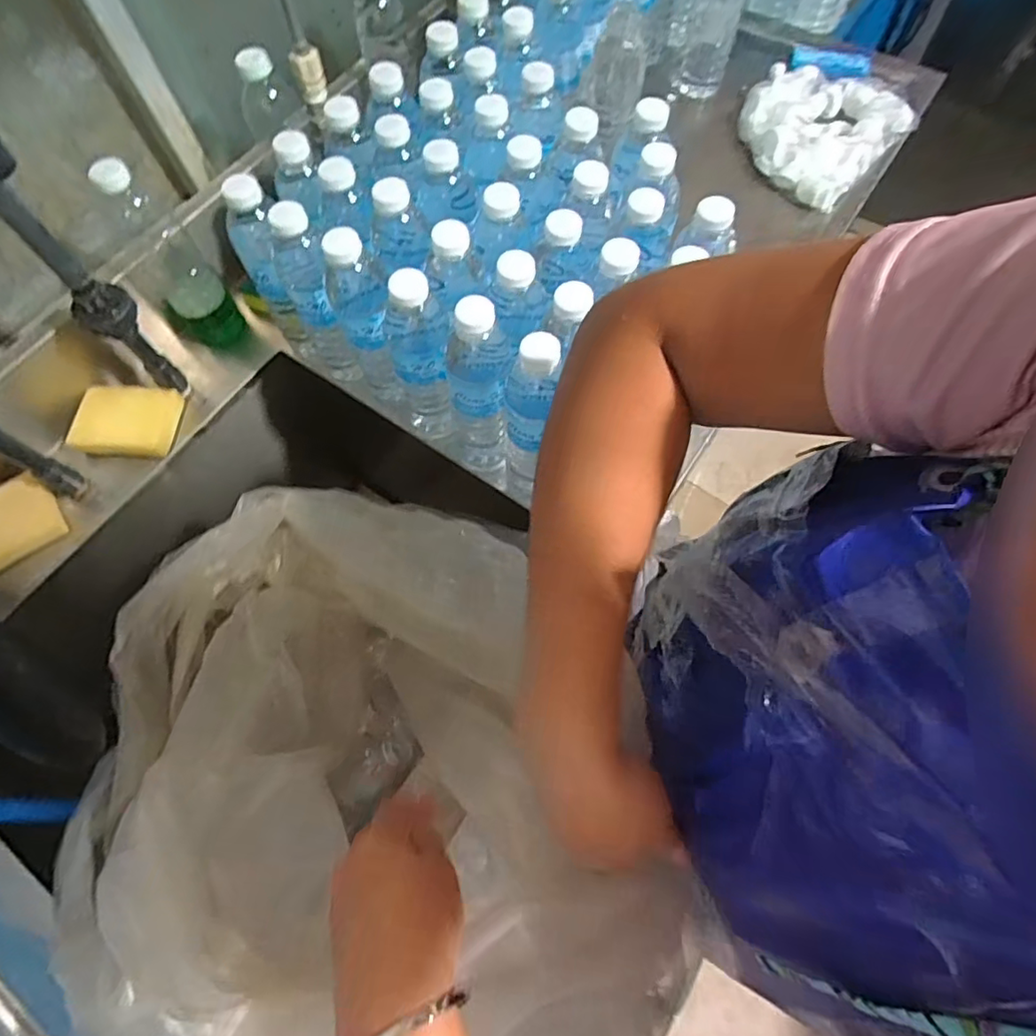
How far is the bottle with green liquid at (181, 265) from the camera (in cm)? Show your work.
Edges: (109, 157), (225, 351)
Real span ≈ 24.3 cm
Span in pixels = sqrt((225 - 109)^2 + (351 - 157)^2) = 226 px
Focal length ≈ 580 px
Depth = focal length * real span / span in pixels = 580 * 24.3 / 226 = 62.4 cm
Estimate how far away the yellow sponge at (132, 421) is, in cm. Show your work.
Edges: (72, 419), (180, 424)
Real span ≈ 11.8 cm
Span in pixels = sqrt((180 - 72)^2 + (424 - 419)^2) = 108 px
Depth = focal length * real span / span in pixels = 580 * 11.8 / 108 = 63.4 cm
